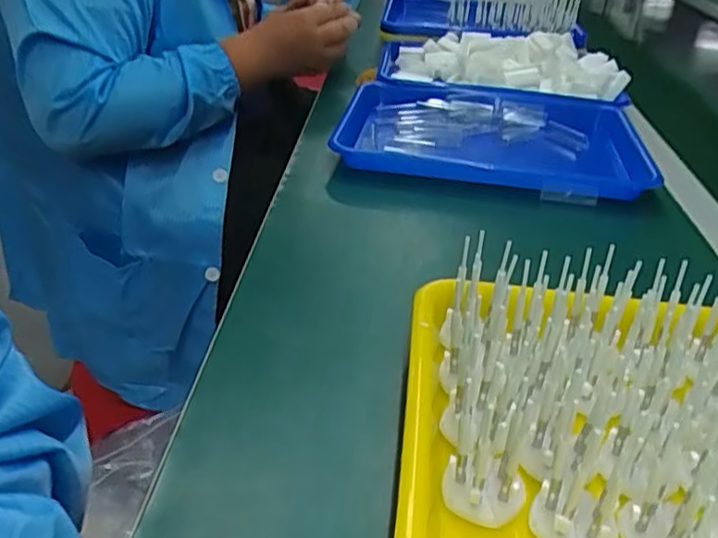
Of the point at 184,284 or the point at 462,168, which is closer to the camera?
the point at 462,168

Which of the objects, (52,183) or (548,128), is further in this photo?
(52,183)

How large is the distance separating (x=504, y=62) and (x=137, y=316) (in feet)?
2.141

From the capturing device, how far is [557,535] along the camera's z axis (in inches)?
11.43

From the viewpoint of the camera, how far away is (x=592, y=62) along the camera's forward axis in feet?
3.167

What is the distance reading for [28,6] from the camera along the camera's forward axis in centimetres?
77.6

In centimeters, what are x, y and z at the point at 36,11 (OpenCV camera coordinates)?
(-38.1, -30.5, 77.5)

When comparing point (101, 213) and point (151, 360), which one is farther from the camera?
point (151, 360)

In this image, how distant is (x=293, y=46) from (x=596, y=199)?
0.623m

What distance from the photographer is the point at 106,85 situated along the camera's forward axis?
2.620 feet

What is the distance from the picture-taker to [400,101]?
79.8cm

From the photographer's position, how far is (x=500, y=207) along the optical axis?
636 mm

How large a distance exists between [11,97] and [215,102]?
0.869 feet

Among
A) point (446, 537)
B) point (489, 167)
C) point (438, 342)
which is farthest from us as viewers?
point (489, 167)

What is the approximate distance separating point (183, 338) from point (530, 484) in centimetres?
76.1

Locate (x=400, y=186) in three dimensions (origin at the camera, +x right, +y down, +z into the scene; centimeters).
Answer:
(4.2, -8.5, 67.3)

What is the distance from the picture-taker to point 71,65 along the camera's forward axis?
0.786m

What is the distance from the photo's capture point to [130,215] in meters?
0.932

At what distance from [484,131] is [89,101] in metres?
0.481

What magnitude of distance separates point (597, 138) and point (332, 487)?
56.9 centimetres

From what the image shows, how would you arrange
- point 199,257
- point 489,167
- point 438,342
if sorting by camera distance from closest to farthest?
point 438,342
point 489,167
point 199,257

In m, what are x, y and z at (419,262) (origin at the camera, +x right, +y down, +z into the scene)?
(0.050, -0.005, 0.544)

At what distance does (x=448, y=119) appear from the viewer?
2.587 ft
